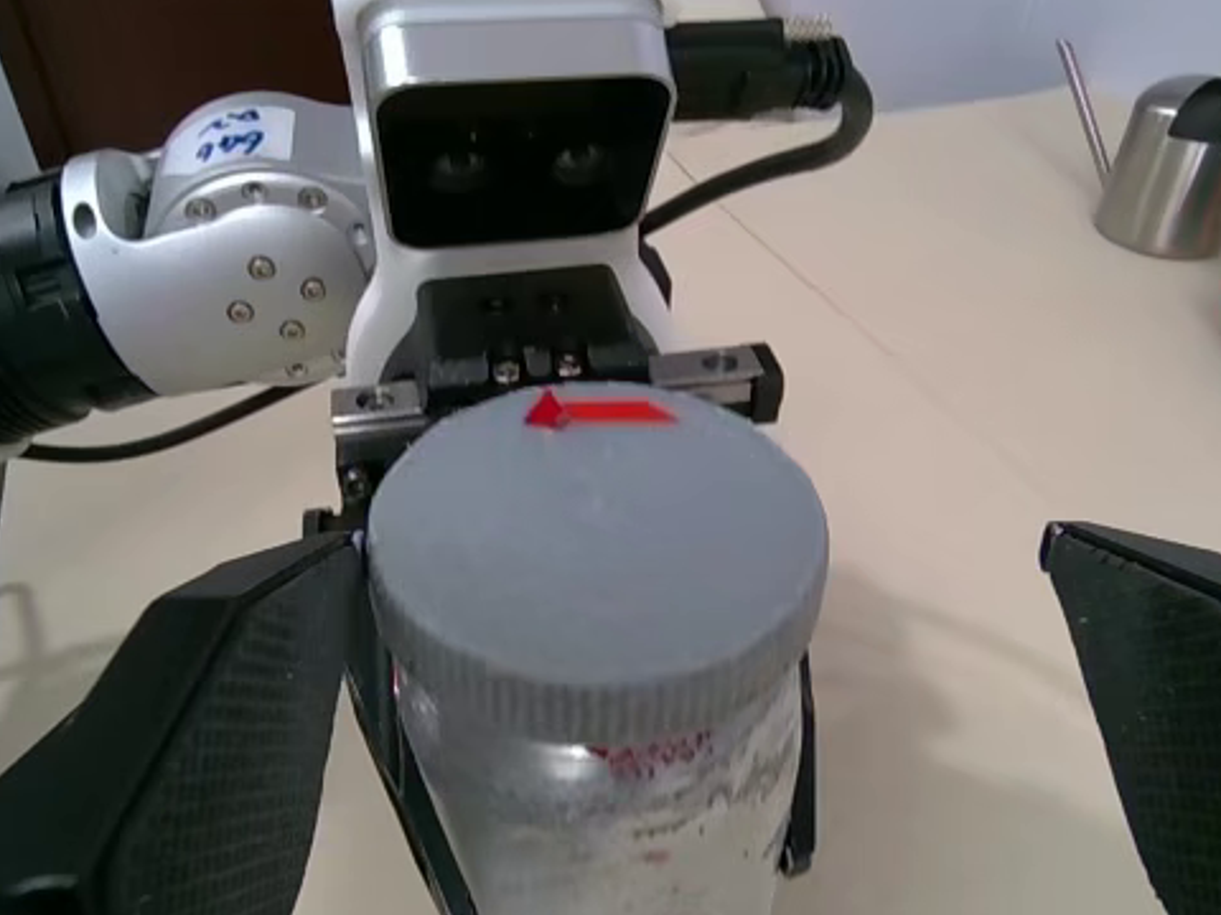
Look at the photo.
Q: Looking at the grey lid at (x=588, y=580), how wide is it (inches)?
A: 1.7 inches
